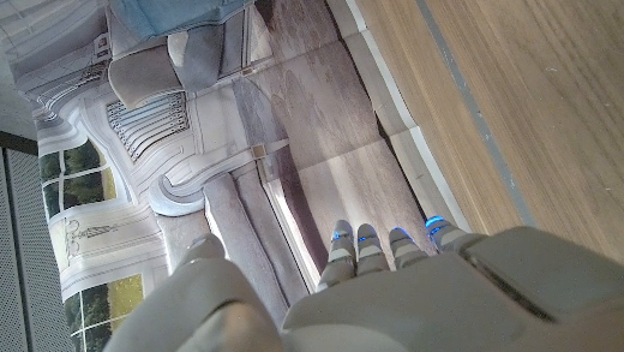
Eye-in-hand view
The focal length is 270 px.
From where this photo was taken, how far away is the point at (82,258) in cm? 56.7 centimeters, roughly.
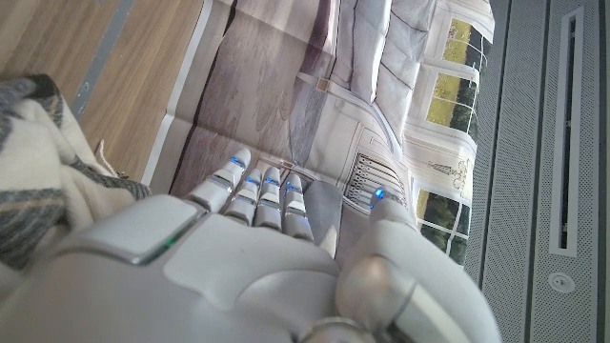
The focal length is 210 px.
From where this photo was taken, how far away is the point at (380,115) in cm? 55.5 centimeters, roughly.
